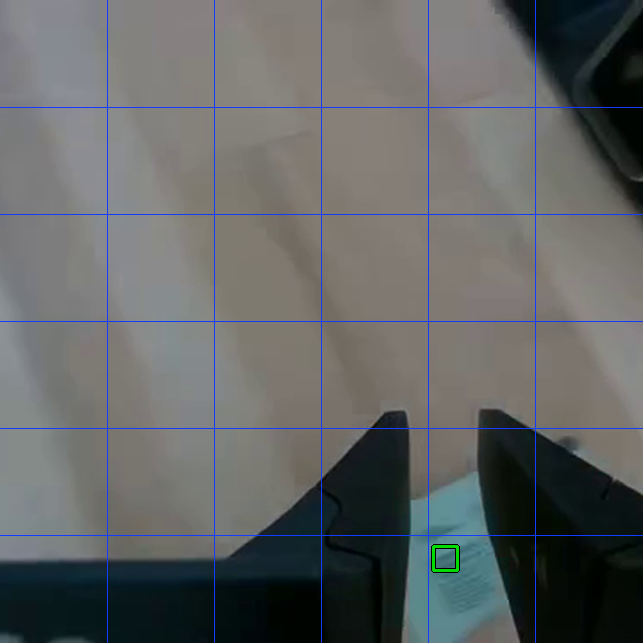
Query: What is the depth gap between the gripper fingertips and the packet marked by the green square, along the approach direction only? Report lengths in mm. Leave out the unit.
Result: 14
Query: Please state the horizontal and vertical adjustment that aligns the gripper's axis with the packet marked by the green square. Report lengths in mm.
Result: 4 to the right / 43 down
